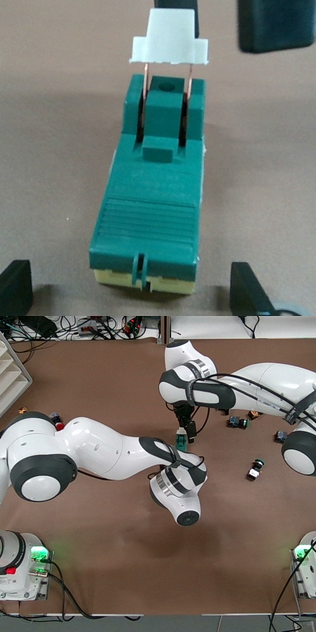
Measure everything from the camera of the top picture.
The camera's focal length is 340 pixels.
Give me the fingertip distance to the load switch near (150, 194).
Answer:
4.7 cm
